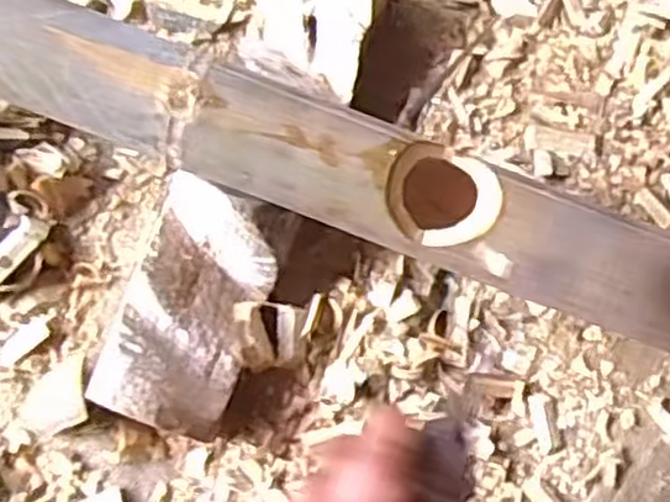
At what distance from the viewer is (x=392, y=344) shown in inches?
18.57

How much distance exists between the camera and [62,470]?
0.472 metres

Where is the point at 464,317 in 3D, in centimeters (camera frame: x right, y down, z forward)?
(7.3, 3.8, 48.1)

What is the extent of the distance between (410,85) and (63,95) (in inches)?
8.01

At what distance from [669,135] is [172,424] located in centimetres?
32.6

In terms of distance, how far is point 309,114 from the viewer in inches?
16.46

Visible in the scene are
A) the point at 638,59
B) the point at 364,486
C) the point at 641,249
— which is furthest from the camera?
the point at 638,59

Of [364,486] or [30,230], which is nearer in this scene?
[364,486]

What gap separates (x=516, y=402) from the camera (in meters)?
0.471

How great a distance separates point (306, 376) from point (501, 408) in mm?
110

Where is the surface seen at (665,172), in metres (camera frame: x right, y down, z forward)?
(0.195, -0.046, 0.492)

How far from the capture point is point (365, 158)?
1.356 ft

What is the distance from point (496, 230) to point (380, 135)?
7.4 centimetres

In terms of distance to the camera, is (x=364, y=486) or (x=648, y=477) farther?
(x=648, y=477)

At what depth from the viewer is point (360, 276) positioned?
483 millimetres

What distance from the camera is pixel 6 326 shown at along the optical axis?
0.487 m

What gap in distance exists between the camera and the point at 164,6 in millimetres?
530

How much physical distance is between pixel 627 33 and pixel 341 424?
0.291 metres

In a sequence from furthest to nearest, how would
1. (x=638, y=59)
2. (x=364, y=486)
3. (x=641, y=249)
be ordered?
(x=638, y=59) > (x=641, y=249) > (x=364, y=486)

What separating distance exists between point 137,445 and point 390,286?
6.36 inches

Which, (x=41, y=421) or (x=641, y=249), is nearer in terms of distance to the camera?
(x=641, y=249)

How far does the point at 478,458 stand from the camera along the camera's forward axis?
1.525ft

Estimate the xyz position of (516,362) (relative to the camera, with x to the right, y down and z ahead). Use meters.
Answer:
(0.102, 0.062, 0.476)
